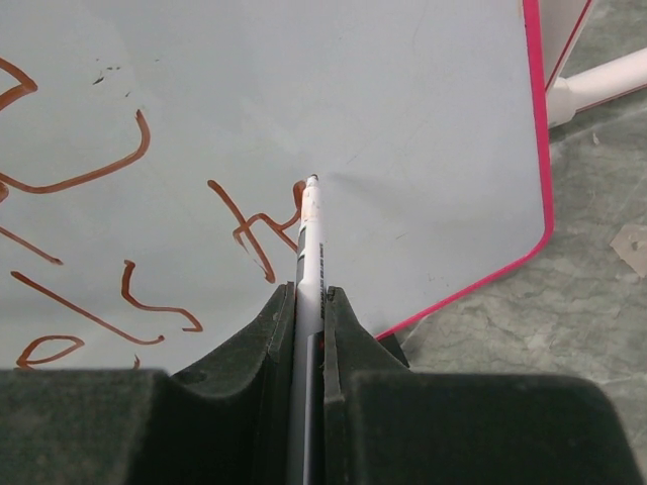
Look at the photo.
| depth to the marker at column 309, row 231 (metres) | 0.156 |
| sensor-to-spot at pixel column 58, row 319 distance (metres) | 0.209 |
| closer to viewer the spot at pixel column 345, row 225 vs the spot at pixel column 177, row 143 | spot at pixel column 177, row 143 |
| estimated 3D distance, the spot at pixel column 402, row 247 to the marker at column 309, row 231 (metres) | 0.100 |
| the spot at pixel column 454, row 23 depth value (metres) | 0.162 |
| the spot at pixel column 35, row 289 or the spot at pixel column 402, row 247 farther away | spot at pixel column 402, row 247 |
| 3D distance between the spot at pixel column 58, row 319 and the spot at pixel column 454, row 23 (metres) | 0.217 |
